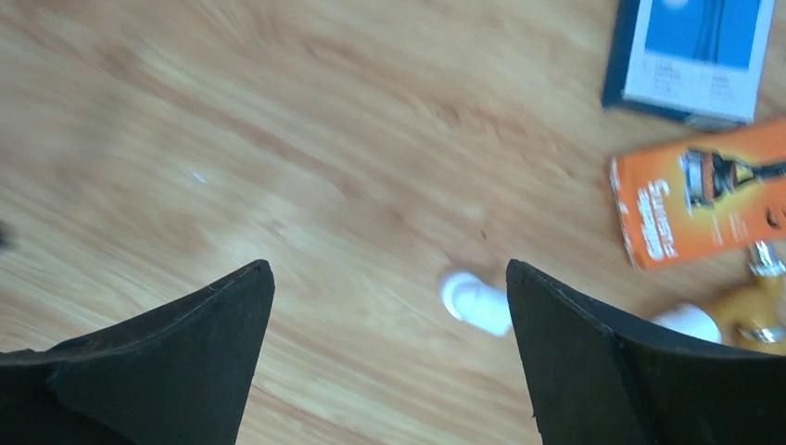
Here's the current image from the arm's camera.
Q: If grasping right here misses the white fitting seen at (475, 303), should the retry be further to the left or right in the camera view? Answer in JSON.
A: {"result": "right"}
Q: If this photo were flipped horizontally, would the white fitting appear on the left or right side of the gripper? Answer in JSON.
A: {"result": "left"}
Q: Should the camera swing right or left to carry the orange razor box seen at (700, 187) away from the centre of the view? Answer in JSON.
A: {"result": "left"}
